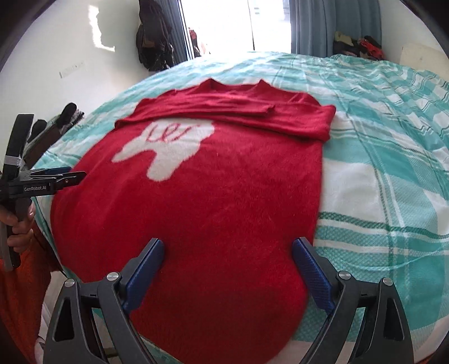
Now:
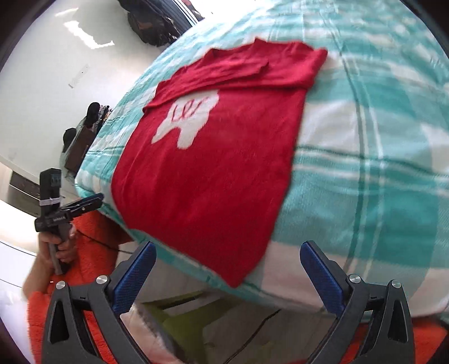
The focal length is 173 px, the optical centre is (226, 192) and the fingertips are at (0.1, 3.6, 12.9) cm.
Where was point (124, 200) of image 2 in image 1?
[62, 225]
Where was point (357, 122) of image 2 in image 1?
[378, 188]
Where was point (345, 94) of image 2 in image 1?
[361, 156]
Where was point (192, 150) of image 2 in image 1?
[171, 185]
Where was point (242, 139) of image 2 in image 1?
[250, 186]
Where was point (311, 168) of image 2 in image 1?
[343, 240]
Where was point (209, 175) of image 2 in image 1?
[197, 229]
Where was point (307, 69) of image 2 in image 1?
[322, 121]
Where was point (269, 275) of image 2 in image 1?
out of view
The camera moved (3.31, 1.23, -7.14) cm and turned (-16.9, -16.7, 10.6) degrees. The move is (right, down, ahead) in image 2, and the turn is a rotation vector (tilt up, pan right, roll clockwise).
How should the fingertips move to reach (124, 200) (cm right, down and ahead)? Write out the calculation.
In image 1: (62, 225)
Lens distortion: too large to triangulate
Estimated depth ≈ 27.2 cm
Right of the camera ≈ -18.4 cm
Down from the camera ≈ 1.4 cm
Offset = (right, down, depth) − fingertips = (-18.4, 1.4, 27.2) − (0.1, 3.6, 12.9) = (-18.5, -2.2, 14.3) cm
Between the fingers? no
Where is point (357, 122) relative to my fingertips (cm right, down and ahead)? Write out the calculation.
In image 1: (378, 188)
Lens distortion: too large to triangulate
Estimated depth ≈ 13.9 cm
Right of the camera ≈ 14.4 cm
Down from the camera ≈ -7.8 cm
Offset = (right, down, depth) − fingertips = (14.4, -7.8, 13.9) − (0.1, 3.6, 12.9) = (14.3, -11.4, 1.0) cm
Between the fingers? no
